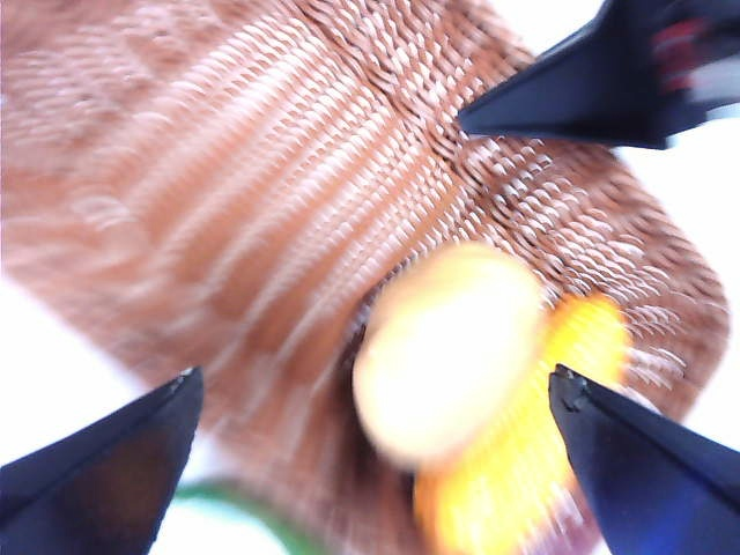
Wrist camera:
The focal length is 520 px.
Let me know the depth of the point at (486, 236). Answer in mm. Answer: roughly 268 millimeters
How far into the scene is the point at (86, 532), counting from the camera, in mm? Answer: roughly 77 millimeters
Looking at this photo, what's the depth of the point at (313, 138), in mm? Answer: roughly 249 millimeters
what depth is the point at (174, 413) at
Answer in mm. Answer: roughly 107 millimeters
